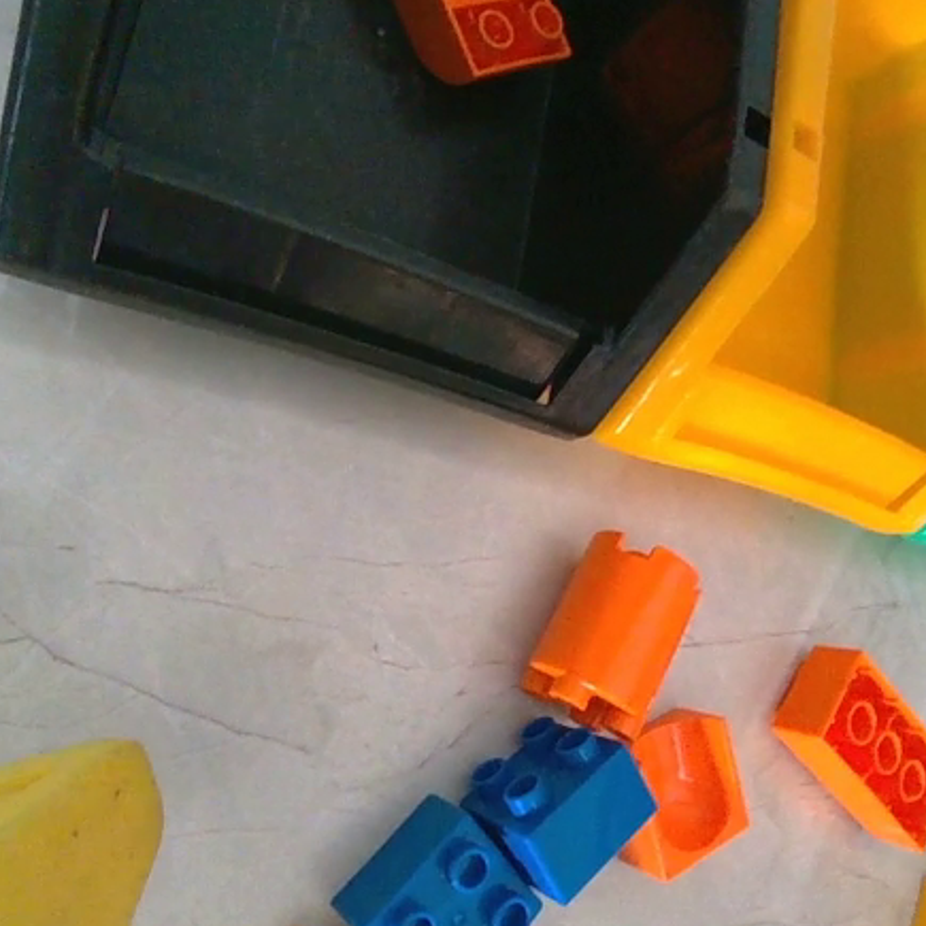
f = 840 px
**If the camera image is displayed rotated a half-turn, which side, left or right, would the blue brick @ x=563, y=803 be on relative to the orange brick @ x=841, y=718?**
right

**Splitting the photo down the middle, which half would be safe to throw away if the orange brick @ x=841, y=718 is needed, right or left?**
left

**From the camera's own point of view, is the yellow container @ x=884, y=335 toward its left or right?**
right

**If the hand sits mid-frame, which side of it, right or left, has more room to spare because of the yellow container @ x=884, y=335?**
left

